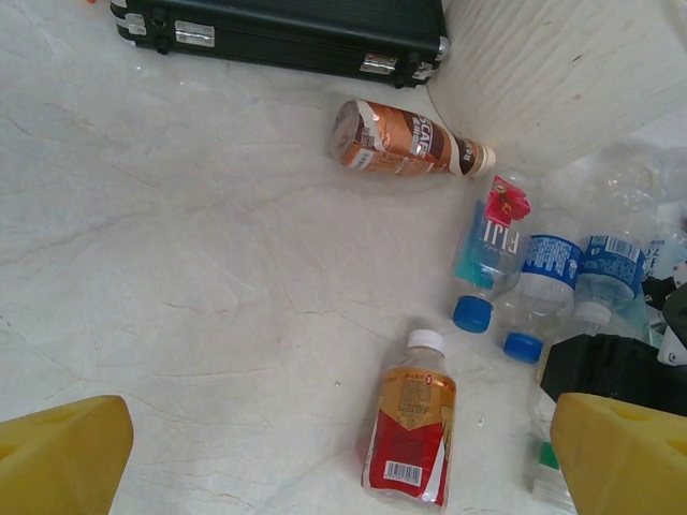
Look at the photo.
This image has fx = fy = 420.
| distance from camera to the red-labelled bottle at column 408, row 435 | 29.4cm |
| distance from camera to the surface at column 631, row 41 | 28.1cm |
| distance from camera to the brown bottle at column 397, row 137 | 36.1cm |
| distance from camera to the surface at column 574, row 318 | 39.5cm |
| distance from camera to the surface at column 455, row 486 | 35.2cm |
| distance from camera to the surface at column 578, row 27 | 29.5cm |
